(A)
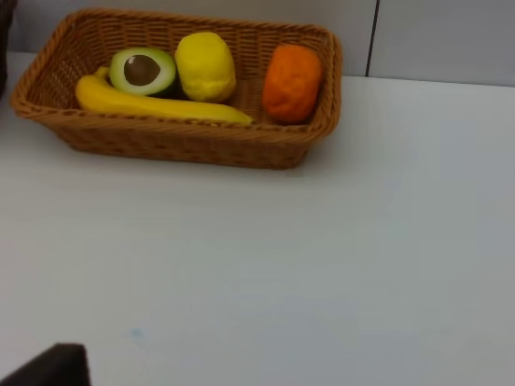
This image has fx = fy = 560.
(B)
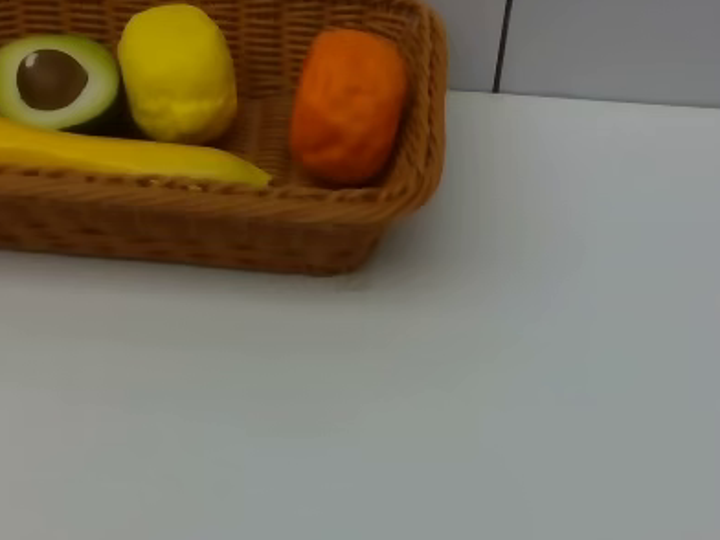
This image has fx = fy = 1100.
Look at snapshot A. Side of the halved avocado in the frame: left.
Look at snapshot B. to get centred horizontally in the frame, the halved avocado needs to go right.
